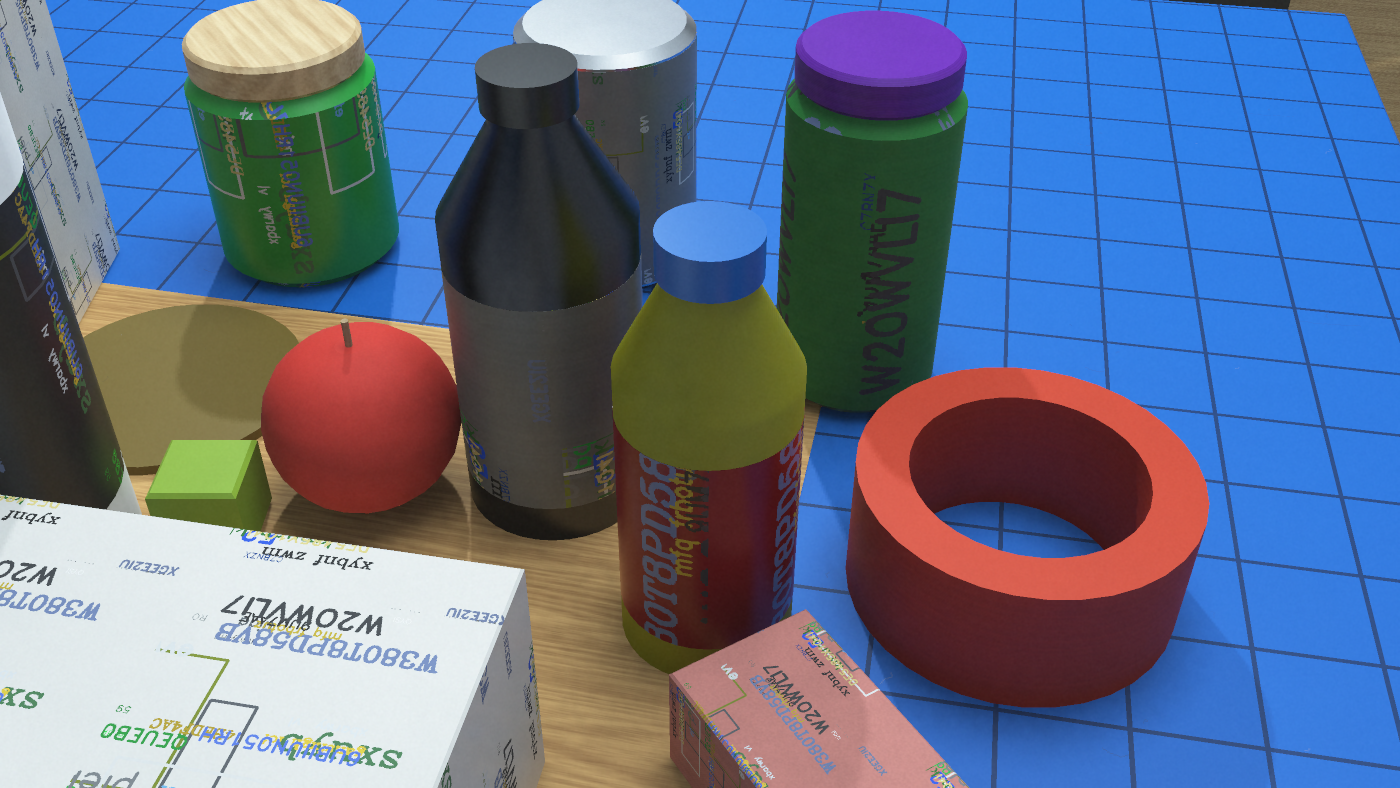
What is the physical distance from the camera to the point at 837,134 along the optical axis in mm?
467

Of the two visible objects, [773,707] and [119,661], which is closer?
[119,661]

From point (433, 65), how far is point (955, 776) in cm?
54.6

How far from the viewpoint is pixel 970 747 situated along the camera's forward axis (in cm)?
42.1

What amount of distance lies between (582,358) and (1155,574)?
7.27 inches

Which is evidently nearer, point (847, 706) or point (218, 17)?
point (847, 706)

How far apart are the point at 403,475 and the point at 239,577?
0.113 metres

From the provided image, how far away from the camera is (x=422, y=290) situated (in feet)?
1.997

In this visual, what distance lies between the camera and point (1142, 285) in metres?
0.613

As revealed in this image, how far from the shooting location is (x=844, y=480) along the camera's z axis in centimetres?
51.4

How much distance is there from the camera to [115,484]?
44.7cm

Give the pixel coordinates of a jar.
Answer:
(869,201)

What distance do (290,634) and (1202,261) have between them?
447mm

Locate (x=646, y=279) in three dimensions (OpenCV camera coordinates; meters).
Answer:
(-0.023, -0.049, 0.603)

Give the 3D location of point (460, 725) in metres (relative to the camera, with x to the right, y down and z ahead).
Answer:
(-0.055, 0.077, 0.325)

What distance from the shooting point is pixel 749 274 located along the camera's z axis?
1.197 feet

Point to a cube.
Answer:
[212, 484]

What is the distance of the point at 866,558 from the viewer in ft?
1.458
